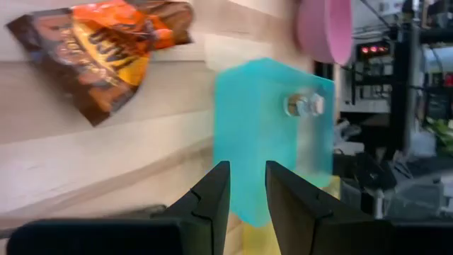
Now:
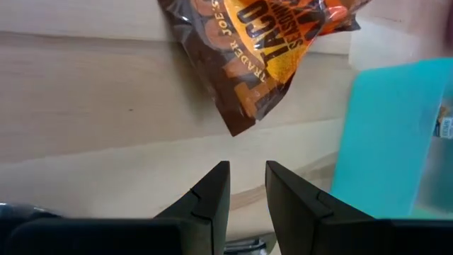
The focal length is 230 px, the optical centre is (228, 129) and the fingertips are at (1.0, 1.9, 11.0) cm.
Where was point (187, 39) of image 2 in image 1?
[40, 58]
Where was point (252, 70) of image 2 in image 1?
[103, 78]
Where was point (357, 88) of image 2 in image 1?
[218, 85]
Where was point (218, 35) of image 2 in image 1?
[68, 54]
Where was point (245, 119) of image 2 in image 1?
[102, 113]
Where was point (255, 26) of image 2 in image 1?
[103, 46]
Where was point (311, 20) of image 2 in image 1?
[144, 39]
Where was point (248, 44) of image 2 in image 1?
[99, 59]
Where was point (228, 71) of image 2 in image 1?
[80, 80]
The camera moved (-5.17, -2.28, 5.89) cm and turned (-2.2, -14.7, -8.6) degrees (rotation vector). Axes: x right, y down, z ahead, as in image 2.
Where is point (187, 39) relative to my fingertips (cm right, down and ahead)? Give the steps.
In image 1: (40, 58)
Lens distortion: small
Without the rotation = (40, 58) rotated by (2.2, 14.7, 8.6) degrees = (132, 40)
Parallax in x = 132 - 187 = -55 px
Pixels from centre = 132 - 228 = -96 px
Depth = (focal length × move right - pixels from centre × move ahead) / parallax = (230 × (-5.17) - (-96) × 5.89) / (-55) = (-1189.1 - (-565.44)) / (-55) = -623.66 / (-55) = 11.3 cm
Right of the camera = (x - centre x) × depth / focal length = (187 - 228) × 11.3 / 230 = -2.0 cm
Down from the camera = (y - centre y) × depth / focal length = (39 - 129) × 11.3 / 230 = -4.4 cm
From the fingertips = (right, down, depth) - fingertips = (-2.0, -4.4, 11.3) - (1.0, 1.9, 11.0) = (-3.0, -6.3, 0.3) cm
If I closed now, would that point be between the fingertips? no
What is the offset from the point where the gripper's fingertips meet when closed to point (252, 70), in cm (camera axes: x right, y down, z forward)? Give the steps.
In image 1: (103, 78)
Lens distortion: small
Without the rotation = (103, 78) rotated by (2.2, 14.7, 8.6) degrees = (179, 61)
Parallax in x = 179 - 252 = -73 px
Pixels from centre = 179 - 228 = -49 px
Depth = (focal length × move right - pixels from centre × move ahead) / parallax = (230 × (-5.17) - (-49) × 5.89) / (-73) = (-1189.1 - (-288.61)) / (-73) = -900.49 / (-73) = 12.3 cm
Right of the camera = (x - centre x) × depth / focal length = (252 - 228) × 12.3 / 230 = 1.3 cm
Down from the camera = (y - centre y) × depth / focal length = (70 - 129) × 12.3 / 230 = -3.2 cm
From the fingertips = (right, down, depth) - fingertips = (1.3, -3.2, 12.3) - (1.0, 1.9, 11.0) = (0.3, -5.1, 1.3) cm
If I closed now, would that point be between the fingertips? no
